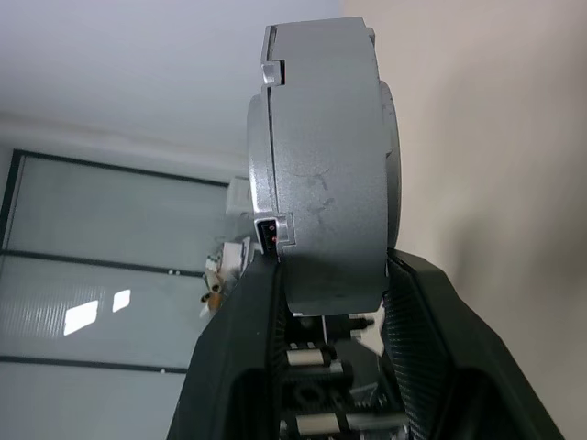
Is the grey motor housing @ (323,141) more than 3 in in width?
no
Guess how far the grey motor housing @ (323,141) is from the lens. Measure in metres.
Depth: 0.084 m.
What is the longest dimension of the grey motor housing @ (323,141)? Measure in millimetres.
Maybe 77 mm.
